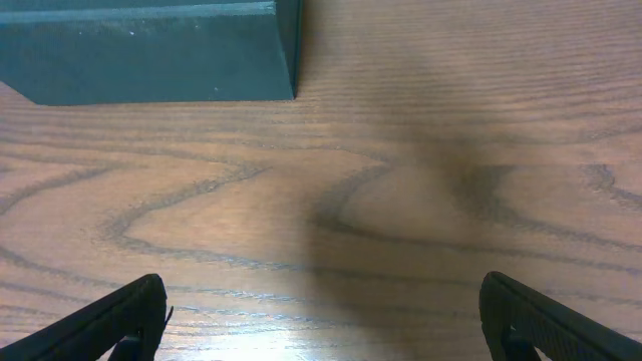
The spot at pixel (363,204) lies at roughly 206 millimeters from the camera.
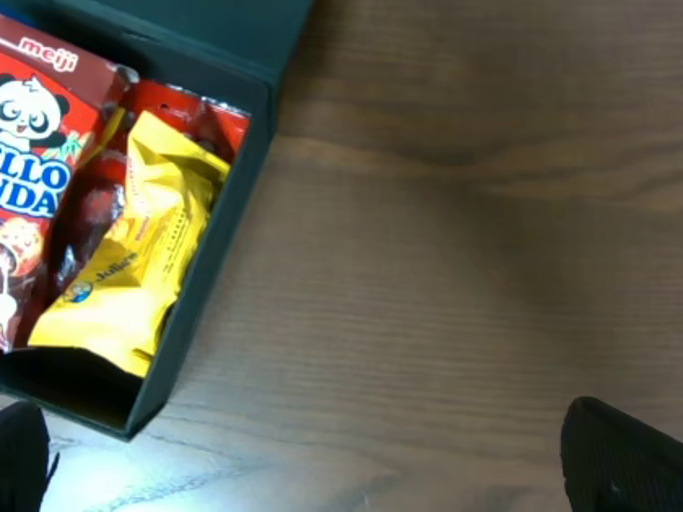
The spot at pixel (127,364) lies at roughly 238 millimeters from the camera.
